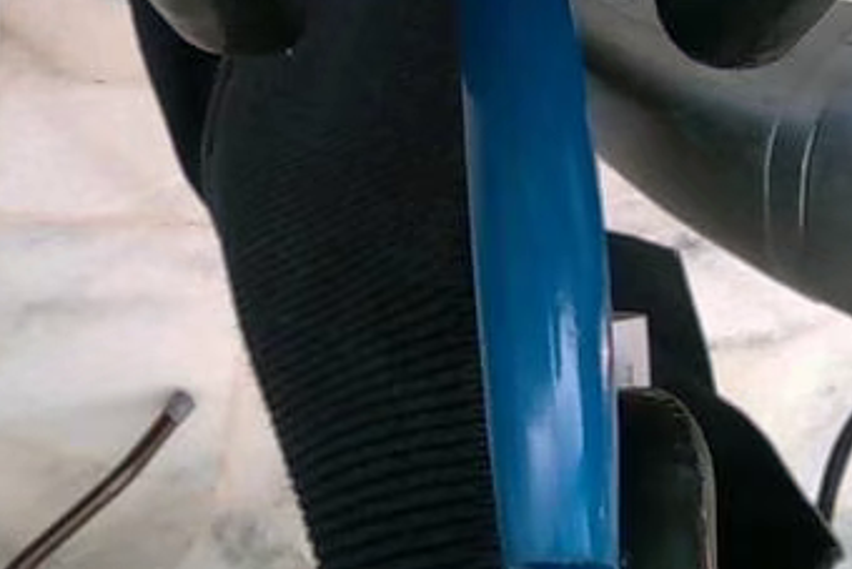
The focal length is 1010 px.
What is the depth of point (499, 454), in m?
0.088
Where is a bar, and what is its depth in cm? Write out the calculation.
Position in the image: (507, 149)
Opposite edges: (465, 130), (588, 120)
Size in the image = √((588 − 465)² + (130 − 120)²) = 123 px
True size ≈ 1.1 cm
Depth = focal length × true size ÷ size in the image = 1010 × 1.1 ÷ 123 = 9.0 cm
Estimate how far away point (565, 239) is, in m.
0.090
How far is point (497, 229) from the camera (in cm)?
9.2
